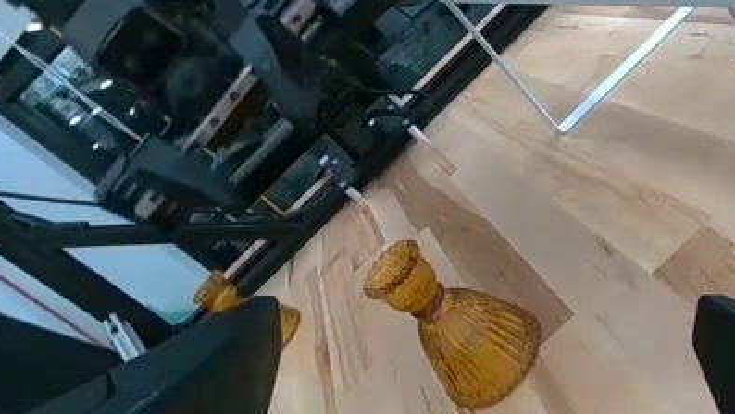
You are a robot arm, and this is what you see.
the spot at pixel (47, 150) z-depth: 3462 mm
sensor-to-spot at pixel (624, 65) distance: 477 mm
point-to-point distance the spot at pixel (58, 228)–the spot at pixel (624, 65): 649 mm
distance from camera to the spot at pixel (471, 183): 543 mm
